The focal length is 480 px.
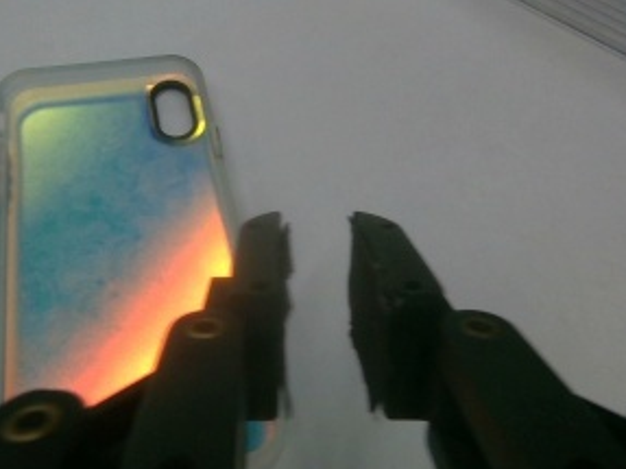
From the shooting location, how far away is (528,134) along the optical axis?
0.698ft

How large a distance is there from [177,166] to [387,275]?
10.9cm

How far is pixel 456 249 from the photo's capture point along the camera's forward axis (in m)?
0.17

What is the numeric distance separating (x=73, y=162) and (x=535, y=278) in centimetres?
16.8

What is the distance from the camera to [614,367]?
6.45 inches

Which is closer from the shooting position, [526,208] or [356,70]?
[526,208]

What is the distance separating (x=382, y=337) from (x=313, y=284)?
77 millimetres

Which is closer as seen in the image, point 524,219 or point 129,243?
point 129,243

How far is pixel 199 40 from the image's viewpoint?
0.20 metres

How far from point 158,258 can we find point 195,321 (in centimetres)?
8.0

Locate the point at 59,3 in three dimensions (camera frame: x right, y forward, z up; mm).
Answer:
(-111, 196, 102)

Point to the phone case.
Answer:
(107, 258)

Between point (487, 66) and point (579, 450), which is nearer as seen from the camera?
point (579, 450)

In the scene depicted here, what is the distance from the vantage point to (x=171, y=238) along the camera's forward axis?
0.15m

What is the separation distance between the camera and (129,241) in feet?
0.49

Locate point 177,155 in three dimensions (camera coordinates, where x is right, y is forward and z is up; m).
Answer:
(-0.050, 0.169, 0.029)

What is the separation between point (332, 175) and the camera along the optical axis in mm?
179

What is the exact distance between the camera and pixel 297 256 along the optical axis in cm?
15.9
